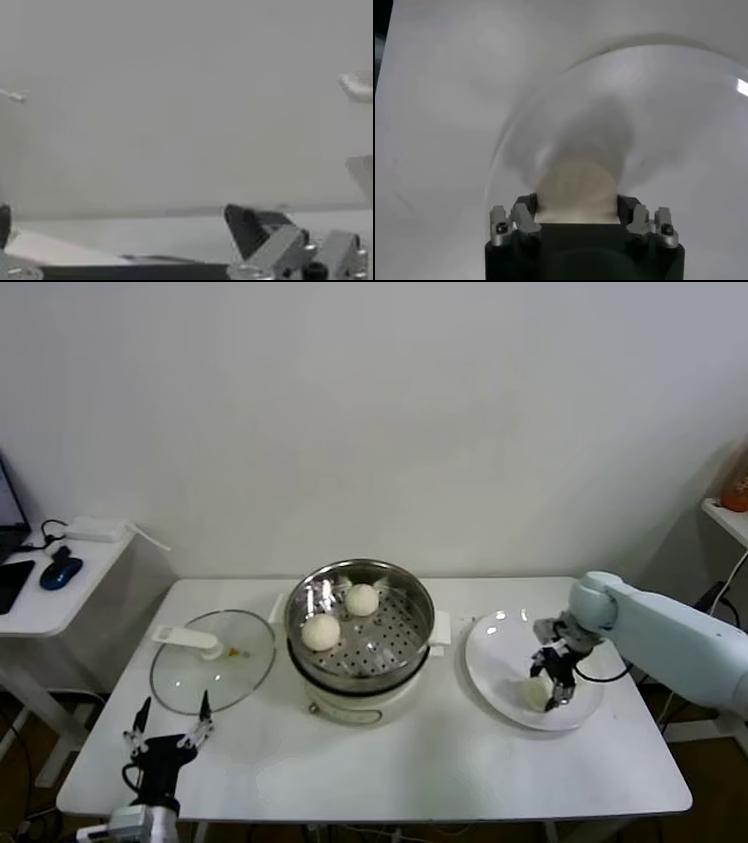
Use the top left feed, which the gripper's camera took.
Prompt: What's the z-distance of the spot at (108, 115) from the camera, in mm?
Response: 660

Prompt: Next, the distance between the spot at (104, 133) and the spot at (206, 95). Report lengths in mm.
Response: 134

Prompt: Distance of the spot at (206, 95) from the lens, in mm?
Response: 653

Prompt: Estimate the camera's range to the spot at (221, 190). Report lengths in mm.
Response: 688

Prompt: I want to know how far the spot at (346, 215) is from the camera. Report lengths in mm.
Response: 681

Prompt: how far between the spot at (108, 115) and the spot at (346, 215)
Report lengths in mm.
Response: 303

